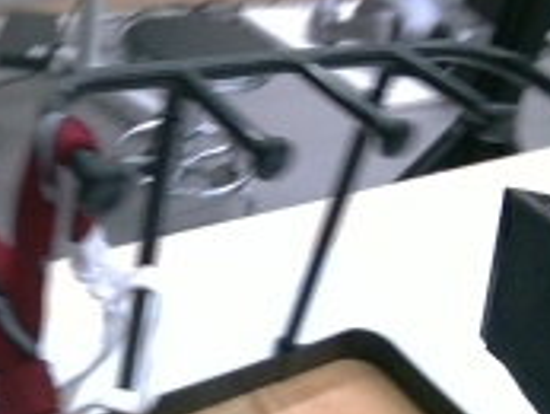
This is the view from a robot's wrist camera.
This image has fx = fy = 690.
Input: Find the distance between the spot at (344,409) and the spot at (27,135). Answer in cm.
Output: 158.1 centimetres
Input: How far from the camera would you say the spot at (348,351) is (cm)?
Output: 37.5 centimetres
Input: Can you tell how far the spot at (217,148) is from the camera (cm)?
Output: 165.7 centimetres
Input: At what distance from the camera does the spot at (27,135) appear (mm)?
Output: 1742 millimetres
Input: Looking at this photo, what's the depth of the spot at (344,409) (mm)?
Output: 350 millimetres
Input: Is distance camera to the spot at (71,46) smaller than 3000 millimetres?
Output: yes
